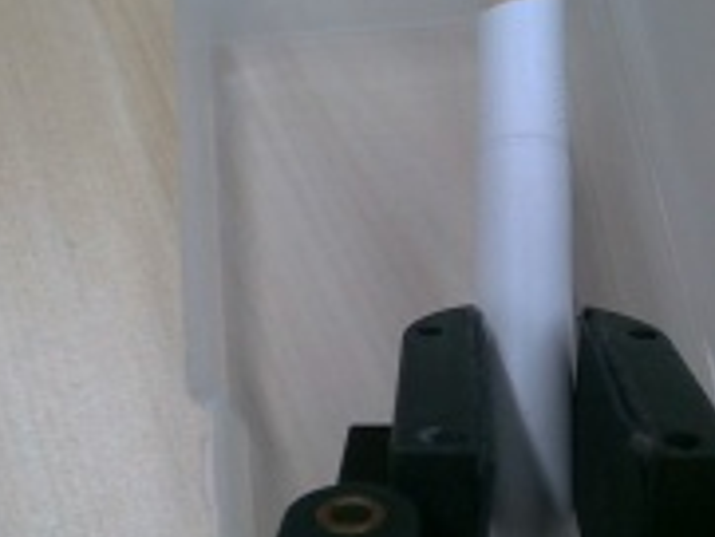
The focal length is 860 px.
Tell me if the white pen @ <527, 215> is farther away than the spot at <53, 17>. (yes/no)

no

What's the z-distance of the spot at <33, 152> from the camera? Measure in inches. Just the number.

6.3

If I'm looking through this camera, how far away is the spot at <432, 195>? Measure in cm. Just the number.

15.4

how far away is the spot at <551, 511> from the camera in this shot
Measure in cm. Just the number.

8.2

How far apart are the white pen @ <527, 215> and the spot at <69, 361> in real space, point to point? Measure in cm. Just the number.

8.6

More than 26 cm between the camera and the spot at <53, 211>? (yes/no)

no

